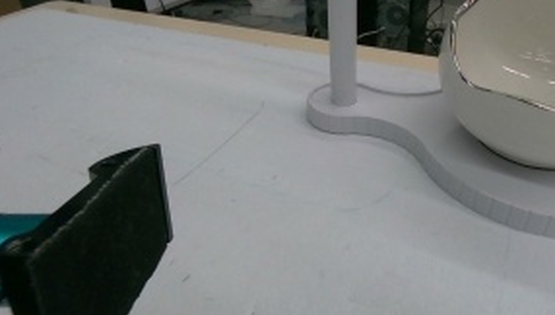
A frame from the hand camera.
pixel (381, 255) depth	0.223m
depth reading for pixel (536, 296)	0.192m
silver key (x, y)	No silver key visible
